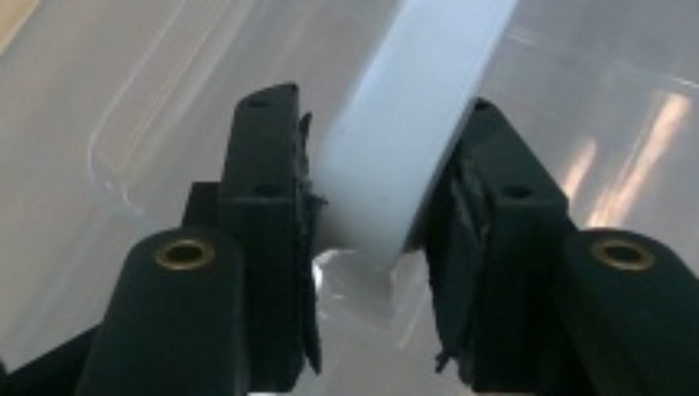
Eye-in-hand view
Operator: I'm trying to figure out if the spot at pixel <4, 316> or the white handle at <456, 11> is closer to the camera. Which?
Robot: The white handle at <456, 11>
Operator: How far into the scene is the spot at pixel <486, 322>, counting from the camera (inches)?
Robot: Around 3.4 in
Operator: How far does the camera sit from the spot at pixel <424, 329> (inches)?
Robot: Around 12.3 in
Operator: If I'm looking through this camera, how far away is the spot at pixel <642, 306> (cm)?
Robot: Around 7.0 cm
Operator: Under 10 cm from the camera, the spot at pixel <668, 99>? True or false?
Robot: False
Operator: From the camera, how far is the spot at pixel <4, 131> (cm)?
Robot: Around 31.8 cm
